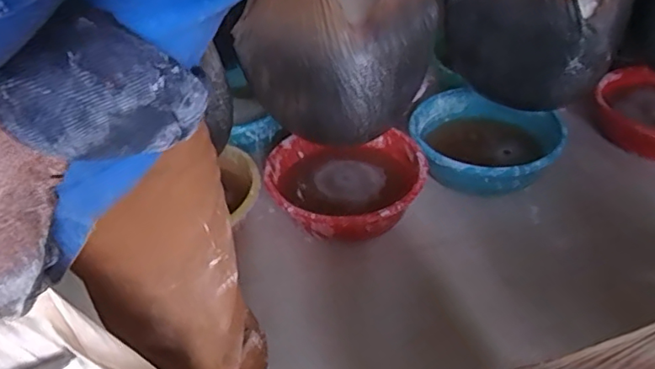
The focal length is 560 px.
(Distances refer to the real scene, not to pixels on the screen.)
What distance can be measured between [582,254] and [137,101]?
52.80 inches

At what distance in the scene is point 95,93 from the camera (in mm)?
254

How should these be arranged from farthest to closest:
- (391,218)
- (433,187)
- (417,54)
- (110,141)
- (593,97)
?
1. (593,97)
2. (433,187)
3. (391,218)
4. (417,54)
5. (110,141)

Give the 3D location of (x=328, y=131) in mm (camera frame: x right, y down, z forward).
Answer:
(3, -106, 1109)

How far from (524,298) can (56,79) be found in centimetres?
123.8

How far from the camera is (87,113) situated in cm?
25.7

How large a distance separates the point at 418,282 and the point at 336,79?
548 millimetres

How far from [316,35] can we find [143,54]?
2.542 ft

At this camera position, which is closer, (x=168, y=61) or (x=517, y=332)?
(x=168, y=61)

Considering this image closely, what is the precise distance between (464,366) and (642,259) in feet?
1.903

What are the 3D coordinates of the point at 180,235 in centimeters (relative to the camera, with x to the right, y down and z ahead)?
(-13.3, 4.6, 50.4)

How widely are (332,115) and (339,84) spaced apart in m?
0.064

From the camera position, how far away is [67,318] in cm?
33.0

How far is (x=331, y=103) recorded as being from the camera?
41.36 inches

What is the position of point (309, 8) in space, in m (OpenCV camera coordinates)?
(-0.032, -0.310, 0.980)

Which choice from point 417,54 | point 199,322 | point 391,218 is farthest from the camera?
point 391,218

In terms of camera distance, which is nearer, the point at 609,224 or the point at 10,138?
the point at 10,138

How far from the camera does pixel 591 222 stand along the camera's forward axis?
1.448m

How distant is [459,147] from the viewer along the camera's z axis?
1614mm

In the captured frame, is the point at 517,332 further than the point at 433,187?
No

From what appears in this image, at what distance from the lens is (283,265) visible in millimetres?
1377

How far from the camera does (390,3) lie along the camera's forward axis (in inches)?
41.02

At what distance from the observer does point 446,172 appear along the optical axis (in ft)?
4.810
